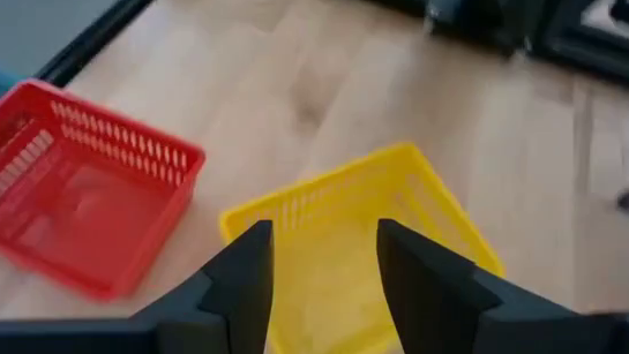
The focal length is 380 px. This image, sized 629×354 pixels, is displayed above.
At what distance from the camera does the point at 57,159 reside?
0.941 feet

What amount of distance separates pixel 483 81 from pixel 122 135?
35.3 centimetres

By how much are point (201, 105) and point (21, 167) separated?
14.9 centimetres

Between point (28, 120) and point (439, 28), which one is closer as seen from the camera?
point (28, 120)

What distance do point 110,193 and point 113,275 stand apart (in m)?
0.067

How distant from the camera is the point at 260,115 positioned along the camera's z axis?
344mm

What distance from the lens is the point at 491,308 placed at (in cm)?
6.3

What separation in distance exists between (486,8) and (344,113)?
0.220 metres

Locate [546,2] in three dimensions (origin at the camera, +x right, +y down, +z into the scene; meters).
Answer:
(0.243, -0.183, 0.407)

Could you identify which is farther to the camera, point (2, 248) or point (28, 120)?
point (28, 120)

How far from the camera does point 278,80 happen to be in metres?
0.370

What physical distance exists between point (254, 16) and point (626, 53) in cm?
41.2

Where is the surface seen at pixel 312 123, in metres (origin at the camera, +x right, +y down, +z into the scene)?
(-0.003, -0.049, 0.347)

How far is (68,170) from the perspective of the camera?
288 millimetres

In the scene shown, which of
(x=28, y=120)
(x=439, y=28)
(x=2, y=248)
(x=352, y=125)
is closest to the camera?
(x=2, y=248)

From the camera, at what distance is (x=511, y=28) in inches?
16.68

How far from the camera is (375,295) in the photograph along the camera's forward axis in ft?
0.897

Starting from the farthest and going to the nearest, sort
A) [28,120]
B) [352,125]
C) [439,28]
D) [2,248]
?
[439,28] → [352,125] → [28,120] → [2,248]

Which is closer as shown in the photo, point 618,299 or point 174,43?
point 618,299

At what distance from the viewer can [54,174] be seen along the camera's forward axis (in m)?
0.284

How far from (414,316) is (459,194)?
0.266 metres

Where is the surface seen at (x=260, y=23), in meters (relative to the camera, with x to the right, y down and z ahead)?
(-0.060, -0.168, 0.409)

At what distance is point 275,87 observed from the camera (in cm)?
36.4
